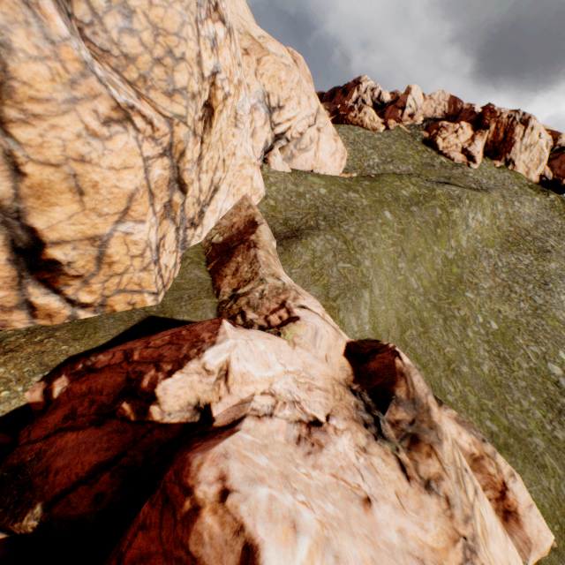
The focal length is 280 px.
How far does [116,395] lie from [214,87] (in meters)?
13.0

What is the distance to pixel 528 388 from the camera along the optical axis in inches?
875

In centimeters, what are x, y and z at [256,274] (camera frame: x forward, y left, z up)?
(1636, 151, 43)

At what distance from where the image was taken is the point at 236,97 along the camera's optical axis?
15406 mm

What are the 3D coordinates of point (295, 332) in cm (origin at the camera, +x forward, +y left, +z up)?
(1379, -62, -243)

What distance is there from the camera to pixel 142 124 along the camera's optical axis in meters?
9.77

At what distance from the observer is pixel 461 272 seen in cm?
3089

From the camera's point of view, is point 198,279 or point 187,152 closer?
point 187,152

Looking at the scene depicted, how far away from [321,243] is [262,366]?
12.4 m

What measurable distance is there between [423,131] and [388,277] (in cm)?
5882

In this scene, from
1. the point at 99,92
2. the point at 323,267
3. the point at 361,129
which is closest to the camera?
the point at 99,92

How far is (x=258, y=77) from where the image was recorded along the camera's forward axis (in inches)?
883

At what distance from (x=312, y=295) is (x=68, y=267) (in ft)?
41.4

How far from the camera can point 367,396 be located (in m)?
13.7

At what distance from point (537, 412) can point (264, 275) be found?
875 inches

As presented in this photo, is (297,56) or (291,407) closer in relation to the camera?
(291,407)

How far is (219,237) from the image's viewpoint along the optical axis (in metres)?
19.2

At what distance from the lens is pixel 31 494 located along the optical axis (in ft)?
23.0

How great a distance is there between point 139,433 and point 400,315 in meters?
19.0

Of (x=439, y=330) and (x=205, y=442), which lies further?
(x=439, y=330)

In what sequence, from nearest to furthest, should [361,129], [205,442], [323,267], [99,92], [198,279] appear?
[205,442] < [99,92] < [198,279] < [323,267] < [361,129]

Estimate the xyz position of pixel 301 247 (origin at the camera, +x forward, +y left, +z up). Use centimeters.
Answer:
(2008, -135, 248)

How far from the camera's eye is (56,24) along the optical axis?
7.04 m
